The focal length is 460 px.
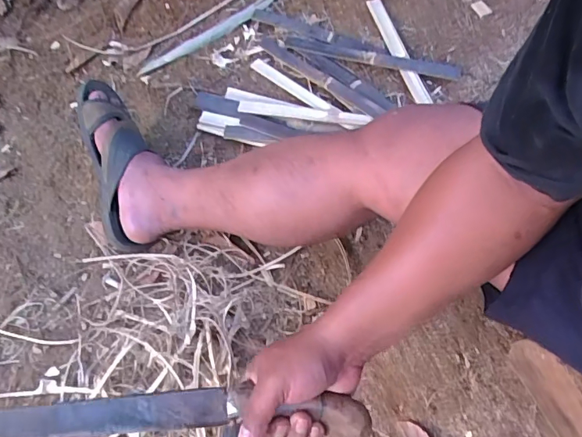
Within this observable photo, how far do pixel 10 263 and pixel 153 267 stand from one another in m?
0.234

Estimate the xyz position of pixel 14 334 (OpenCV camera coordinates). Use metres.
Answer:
(-0.399, 0.168, 0.702)

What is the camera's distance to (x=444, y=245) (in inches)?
14.86

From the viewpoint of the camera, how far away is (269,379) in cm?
38.3

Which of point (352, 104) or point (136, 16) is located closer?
point (352, 104)

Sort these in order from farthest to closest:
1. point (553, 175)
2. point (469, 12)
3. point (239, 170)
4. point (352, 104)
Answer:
1. point (469, 12)
2. point (352, 104)
3. point (239, 170)
4. point (553, 175)

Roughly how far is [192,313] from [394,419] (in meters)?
0.298

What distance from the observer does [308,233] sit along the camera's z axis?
0.579m

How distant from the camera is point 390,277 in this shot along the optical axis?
395 mm

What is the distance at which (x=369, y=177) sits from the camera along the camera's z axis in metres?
0.497

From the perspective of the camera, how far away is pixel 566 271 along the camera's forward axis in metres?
0.390

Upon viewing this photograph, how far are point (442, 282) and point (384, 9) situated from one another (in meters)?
0.670

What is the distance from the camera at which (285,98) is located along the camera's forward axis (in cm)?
81.9

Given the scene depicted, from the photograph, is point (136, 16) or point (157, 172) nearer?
point (157, 172)

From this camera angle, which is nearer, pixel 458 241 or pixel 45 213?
pixel 458 241

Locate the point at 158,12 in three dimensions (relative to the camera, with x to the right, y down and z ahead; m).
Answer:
(-0.264, -0.416, 0.958)

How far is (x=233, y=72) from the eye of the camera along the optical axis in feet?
2.826

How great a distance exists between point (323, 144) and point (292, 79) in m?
0.326

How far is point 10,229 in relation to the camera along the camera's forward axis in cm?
78.3

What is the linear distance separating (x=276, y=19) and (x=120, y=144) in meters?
0.403

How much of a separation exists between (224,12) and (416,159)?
0.651 m

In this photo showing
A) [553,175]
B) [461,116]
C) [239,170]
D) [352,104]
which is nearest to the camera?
[553,175]

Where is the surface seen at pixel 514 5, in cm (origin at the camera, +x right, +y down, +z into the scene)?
(43.4, -41.1, 86.9)
